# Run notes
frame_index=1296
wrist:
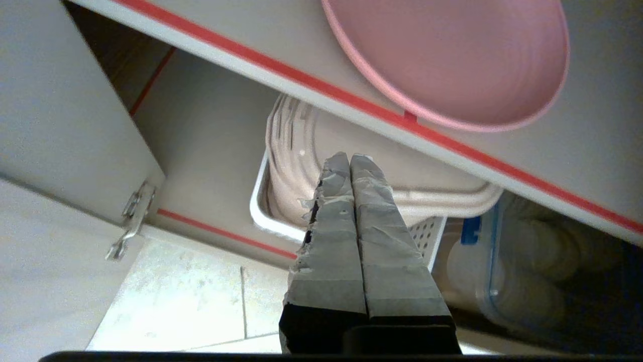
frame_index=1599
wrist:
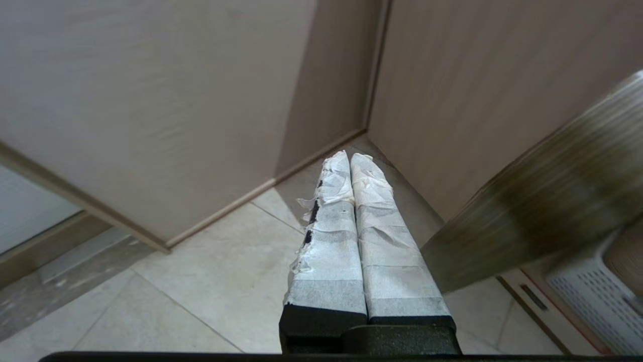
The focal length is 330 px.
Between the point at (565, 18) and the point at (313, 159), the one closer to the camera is the point at (565, 18).
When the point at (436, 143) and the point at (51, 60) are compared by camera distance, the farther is the point at (436, 143).
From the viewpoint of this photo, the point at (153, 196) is 27.7 inches away.
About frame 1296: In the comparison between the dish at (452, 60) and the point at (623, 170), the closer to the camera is the dish at (452, 60).
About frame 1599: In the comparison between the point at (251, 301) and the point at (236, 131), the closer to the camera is the point at (236, 131).
